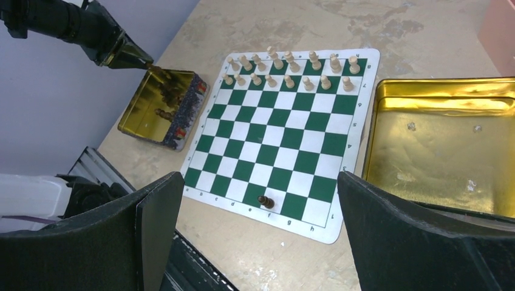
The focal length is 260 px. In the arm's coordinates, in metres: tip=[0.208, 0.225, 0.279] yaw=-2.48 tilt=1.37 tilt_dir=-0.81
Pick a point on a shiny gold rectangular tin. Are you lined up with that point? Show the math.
Shiny gold rectangular tin: at (440, 159)
Where the gripper would land, going straight down: (345, 235)
Error right in the image ≈ 0.137 m
Error up in the image ≈ 0.090 m
Image right, in the arm's axes = (cos(yaw), sin(yaw)) = (cos(-2.48), sin(-2.48)) = (-0.789, -0.614)
Image up, in the arm's axes = (-sin(yaw), cos(yaw)) = (0.614, -0.789)
Move = error right × image right + error up × image up = 0.137 × (-0.789, -0.614) + 0.090 × (0.614, -0.789) = (-0.053, -0.155) m
New position = tip + move = (0.208, 0.225) + (-0.053, -0.155) = (0.155, 0.070) m
Distance to move = √((-0.053)² + (-0.155)²) = 0.164 m
Lined up (within 0.02 m)? 0.164 ≥ 0.02, so no
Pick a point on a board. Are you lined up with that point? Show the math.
Board: at (277, 136)
Where the gripper would land, going straight down: (345, 235)
Error right in the image ≈ -0.094 m
Error up in the image ≈ 0.175 m
Image right, in the arm's axes = (cos(yaw), sin(yaw)) = (cos(-2.48), sin(-2.48)) = (-0.789, -0.614)
Image up, in the arm's axes = (-sin(yaw), cos(yaw)) = (0.614, -0.789)
Move = error right × image right + error up × image up = -0.094 × (-0.789, -0.614) + 0.175 × (0.614, -0.789) = (0.182, -0.080) m
New position = tip + move = (0.208, 0.225) + (0.182, -0.080) = (0.390, 0.145) m
Distance to move = √(0.182² + (-0.080)²) = 0.199 m
Lined up (within 0.02 m)? 0.199 ≥ 0.02, so no
